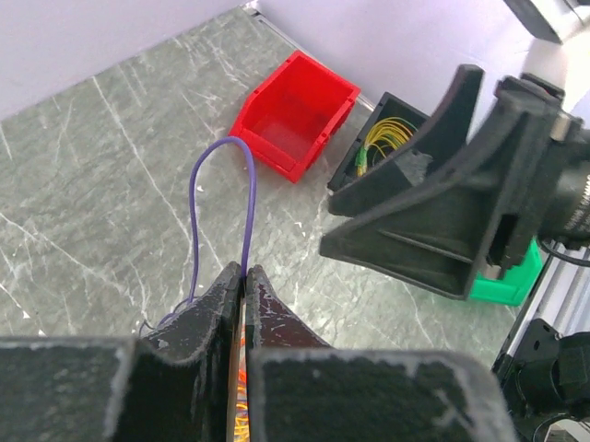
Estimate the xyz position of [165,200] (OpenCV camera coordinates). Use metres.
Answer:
(-0.175, -0.028, 0.525)

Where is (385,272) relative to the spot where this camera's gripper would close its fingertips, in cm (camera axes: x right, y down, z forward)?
(6.7, 0.9, 7.3)

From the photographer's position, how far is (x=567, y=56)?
185mm

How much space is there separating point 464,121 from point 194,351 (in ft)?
0.73

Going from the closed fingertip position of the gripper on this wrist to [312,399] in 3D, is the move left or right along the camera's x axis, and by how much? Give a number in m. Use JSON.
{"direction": "right", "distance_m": 0.020}

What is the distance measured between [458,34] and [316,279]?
1.395ft

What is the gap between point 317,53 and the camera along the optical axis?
787 mm

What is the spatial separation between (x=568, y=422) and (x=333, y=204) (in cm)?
49.1

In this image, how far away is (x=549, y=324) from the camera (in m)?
0.60

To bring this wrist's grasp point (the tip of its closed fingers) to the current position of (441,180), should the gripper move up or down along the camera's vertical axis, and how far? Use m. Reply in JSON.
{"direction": "up", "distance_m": 0.038}

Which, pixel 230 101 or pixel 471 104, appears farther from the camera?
pixel 230 101

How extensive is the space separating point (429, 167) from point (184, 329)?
0.21 metres

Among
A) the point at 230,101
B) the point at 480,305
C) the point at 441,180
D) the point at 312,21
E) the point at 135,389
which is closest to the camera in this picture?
the point at 135,389

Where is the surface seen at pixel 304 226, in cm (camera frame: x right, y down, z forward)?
(1.3, 0.7, 56.8)

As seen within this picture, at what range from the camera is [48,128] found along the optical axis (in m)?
0.52

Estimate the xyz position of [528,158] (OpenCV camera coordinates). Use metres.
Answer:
(0.097, -0.026, 0.174)

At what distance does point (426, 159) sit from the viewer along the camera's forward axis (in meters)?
0.25

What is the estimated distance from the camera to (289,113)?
65.6cm

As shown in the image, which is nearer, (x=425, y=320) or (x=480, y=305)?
(x=425, y=320)

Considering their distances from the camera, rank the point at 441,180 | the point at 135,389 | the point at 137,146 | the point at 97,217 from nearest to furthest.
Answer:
1. the point at 135,389
2. the point at 441,180
3. the point at 97,217
4. the point at 137,146

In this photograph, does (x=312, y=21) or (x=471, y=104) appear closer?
(x=471, y=104)

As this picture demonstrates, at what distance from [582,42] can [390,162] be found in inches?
4.20

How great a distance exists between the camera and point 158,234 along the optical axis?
1.641ft

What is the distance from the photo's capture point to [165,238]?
500mm

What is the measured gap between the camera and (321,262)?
0.55 metres

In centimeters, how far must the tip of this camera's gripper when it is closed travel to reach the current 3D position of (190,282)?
35.8

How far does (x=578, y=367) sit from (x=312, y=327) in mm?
287
